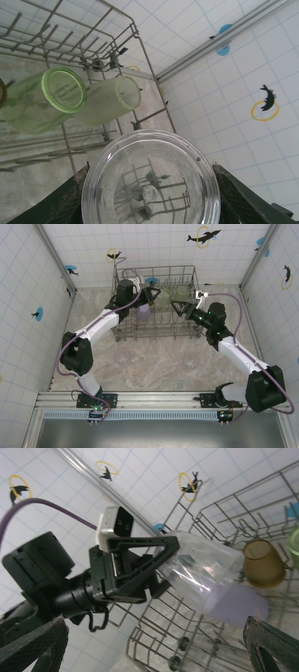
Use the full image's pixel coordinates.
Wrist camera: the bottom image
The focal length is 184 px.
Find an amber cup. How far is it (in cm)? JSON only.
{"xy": [263, 562], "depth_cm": 31.7}
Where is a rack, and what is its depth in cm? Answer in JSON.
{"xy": [219, 508], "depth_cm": 55.4}
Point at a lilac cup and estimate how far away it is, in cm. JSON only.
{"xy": [238, 604], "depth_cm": 31.1}
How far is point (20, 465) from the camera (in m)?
0.675
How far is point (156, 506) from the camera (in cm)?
74.3
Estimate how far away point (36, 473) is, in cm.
69.7
